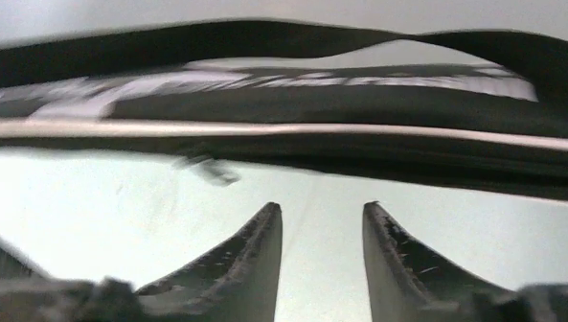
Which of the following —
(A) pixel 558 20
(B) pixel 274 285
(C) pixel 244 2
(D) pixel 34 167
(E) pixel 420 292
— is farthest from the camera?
(D) pixel 34 167

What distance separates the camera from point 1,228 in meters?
0.401

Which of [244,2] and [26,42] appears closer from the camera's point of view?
[244,2]

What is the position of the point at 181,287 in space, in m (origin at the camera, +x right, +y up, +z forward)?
(-0.018, -0.023, 0.077)

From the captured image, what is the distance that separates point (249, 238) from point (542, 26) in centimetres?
21.6

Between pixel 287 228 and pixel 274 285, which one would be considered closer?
pixel 274 285

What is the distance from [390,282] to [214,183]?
0.747 ft

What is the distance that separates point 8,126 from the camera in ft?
0.605

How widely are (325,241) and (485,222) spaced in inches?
3.89

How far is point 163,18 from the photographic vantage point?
13.26 inches

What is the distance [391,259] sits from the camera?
0.294ft

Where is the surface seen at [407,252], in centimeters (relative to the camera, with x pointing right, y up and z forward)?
(2.8, -2.1, 9.2)

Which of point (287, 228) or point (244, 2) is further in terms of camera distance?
point (244, 2)

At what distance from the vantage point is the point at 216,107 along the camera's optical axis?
15.8 centimetres

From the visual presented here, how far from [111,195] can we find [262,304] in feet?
0.888

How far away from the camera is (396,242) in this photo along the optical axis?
0.321 feet

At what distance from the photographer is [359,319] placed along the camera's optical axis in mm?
254

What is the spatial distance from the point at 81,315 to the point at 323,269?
240mm

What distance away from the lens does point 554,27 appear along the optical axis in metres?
0.218

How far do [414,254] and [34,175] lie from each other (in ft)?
1.277

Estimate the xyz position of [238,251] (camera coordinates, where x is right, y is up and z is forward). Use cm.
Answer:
(-1.0, -2.1, 9.7)

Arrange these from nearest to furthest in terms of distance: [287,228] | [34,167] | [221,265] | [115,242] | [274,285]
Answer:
1. [221,265]
2. [274,285]
3. [287,228]
4. [115,242]
5. [34,167]

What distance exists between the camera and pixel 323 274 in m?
0.267
